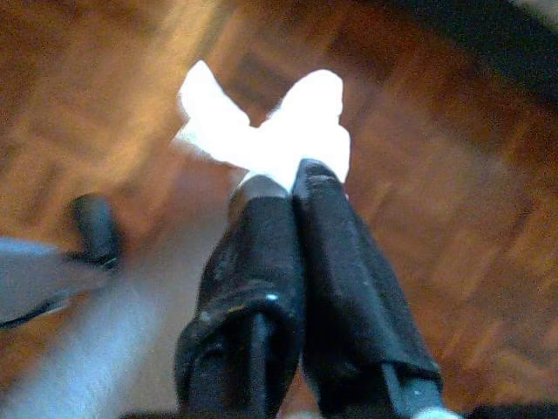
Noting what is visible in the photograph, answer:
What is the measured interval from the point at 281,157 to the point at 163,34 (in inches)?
23.85

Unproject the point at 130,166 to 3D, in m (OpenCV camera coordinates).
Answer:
(-0.261, -0.070, 0.620)

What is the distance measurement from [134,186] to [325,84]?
22.67 inches

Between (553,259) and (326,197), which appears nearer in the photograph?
(326,197)

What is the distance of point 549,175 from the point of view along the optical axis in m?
0.823

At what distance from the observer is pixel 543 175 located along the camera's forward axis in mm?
823

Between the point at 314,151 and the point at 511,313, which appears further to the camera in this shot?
the point at 511,313

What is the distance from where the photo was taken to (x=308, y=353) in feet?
0.206

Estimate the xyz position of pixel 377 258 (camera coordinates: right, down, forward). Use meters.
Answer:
(0.017, 0.009, 0.060)

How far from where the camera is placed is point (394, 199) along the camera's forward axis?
70.0 centimetres

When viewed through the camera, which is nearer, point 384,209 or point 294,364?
point 294,364

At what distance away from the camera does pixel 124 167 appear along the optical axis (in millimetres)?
620

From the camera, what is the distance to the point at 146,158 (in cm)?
61.8

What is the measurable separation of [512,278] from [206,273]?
0.944 meters

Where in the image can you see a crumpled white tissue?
(262, 131)

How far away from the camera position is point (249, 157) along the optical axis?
0.085 metres

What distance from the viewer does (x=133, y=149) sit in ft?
2.019

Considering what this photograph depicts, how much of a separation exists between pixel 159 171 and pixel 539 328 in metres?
0.910
